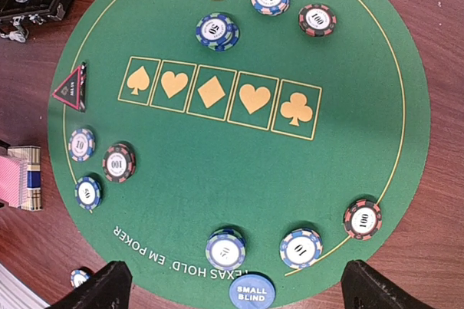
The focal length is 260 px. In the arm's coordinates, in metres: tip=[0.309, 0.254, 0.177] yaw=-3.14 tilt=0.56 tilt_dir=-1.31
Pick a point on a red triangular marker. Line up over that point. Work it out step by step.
Red triangular marker: at (70, 92)
Spot straight below the gripper: (261, 216)
Offset right in the picture ≈ -0.237 m
Offset up in the picture ≈ 0.145 m
Picture right, in the arm's axes = (cos(yaw), sin(yaw)) = (cos(-3.14), sin(-3.14)) = (-1.000, -0.002)
Picture up, in the arm's axes = (-sin(yaw), cos(yaw)) = (0.002, -1.000)
Move = offset right × picture right + offset up × picture up = -0.237 × (-1.000, -0.002) + 0.145 × (0.002, -1.000) = (0.237, -0.145) m
New position = tip + move = (0.309, 0.254) + (0.237, -0.145) = (0.546, 0.109) m
Distance to move = √(0.237² + (-0.145)²) = 0.278 m
Already lined up (within 0.02 m)? 0.278 ≥ 0.02, so no
